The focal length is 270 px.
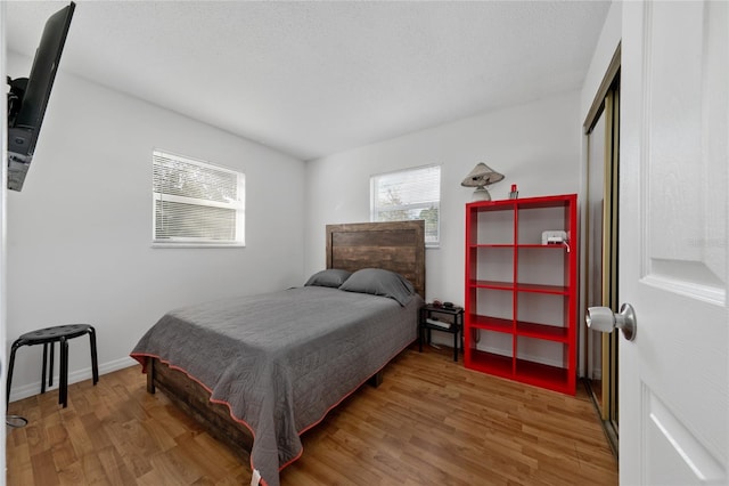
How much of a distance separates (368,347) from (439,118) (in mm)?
2451

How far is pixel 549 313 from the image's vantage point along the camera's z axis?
246cm

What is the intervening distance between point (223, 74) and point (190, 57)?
0.24 meters

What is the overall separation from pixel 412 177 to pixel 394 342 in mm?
1982

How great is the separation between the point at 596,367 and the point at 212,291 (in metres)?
3.83

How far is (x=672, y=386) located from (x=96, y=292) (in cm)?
340

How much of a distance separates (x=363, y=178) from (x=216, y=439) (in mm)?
3071

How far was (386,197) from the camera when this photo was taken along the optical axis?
11.7 ft

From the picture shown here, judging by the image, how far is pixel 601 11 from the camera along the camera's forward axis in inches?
62.6

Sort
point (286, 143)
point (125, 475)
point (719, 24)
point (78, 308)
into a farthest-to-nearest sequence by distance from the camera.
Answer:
point (286, 143) → point (78, 308) → point (125, 475) → point (719, 24)

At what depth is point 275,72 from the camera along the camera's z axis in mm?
2146

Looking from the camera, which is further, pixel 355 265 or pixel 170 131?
pixel 355 265

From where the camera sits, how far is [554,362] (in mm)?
2473

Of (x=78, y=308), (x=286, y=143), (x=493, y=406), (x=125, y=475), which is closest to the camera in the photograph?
(x=125, y=475)

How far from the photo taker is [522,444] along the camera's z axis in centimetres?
155

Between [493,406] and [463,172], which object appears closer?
[493,406]

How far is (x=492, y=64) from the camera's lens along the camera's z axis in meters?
2.06

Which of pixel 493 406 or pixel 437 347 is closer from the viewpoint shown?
pixel 493 406

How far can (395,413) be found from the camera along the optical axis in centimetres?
183

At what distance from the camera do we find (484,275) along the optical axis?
110 inches

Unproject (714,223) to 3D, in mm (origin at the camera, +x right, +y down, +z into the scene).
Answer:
(431, -25, 329)

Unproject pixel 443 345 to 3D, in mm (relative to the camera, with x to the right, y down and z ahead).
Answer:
(897, 1155, 3025)

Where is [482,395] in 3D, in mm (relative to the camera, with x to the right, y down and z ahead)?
(904, 1165, 2047)
